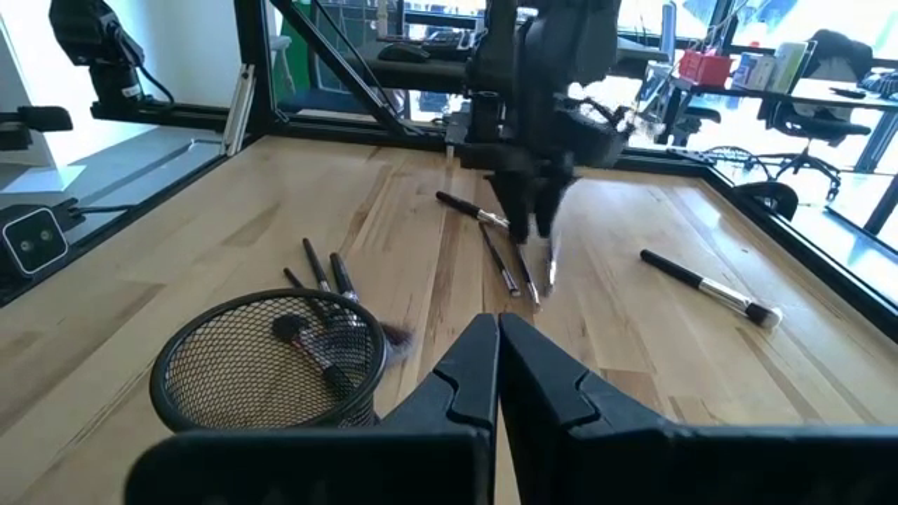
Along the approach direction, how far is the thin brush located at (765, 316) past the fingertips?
25.3 cm.
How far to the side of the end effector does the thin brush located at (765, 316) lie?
25.9 cm to the right.
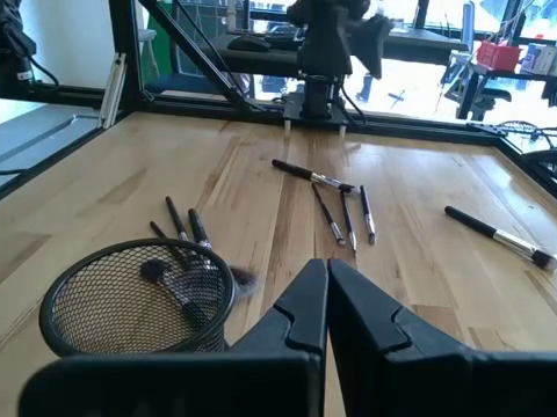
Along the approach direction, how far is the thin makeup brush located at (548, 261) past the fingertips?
25.3 cm.
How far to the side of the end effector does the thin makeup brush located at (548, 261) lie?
25.9 cm to the right.
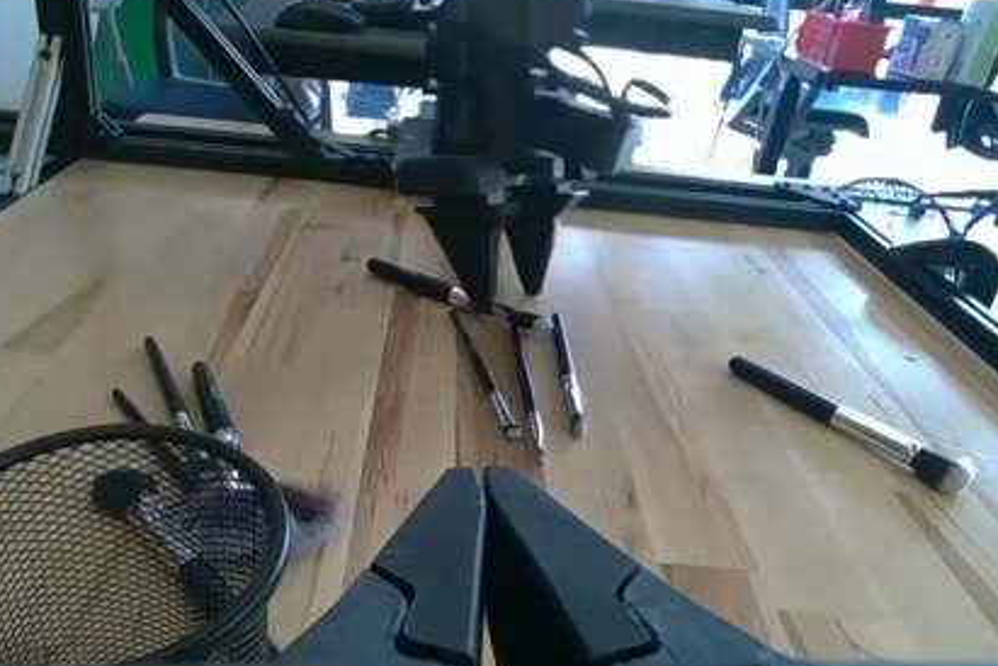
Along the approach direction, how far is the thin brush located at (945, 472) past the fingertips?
25.3 cm.
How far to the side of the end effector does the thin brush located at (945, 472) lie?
25.9 cm to the right.
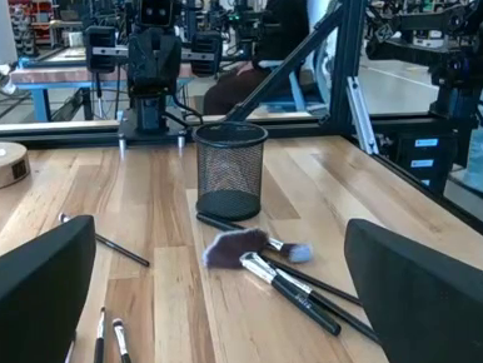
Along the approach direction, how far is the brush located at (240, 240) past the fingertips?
27.1 cm.
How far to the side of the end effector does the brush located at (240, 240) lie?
3.9 cm to the right.
